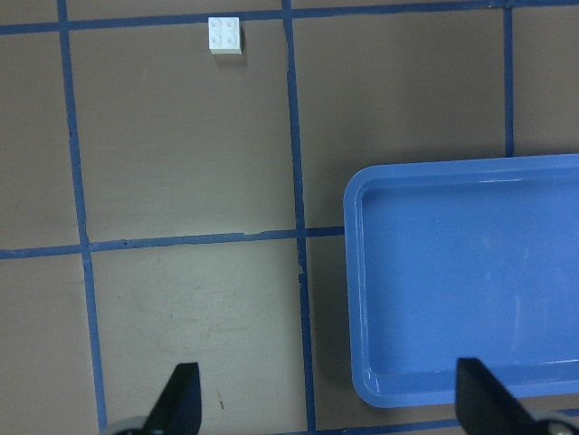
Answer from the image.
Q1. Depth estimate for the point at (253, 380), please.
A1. Depth: 484 mm.

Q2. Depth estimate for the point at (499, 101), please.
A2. Depth: 468 mm.

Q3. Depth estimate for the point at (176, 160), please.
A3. Depth: 462 mm.

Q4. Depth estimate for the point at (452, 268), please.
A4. Depth: 479 mm.

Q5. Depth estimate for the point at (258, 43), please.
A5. Depth: 455 mm.

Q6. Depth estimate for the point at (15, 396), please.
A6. Depth: 477 mm.

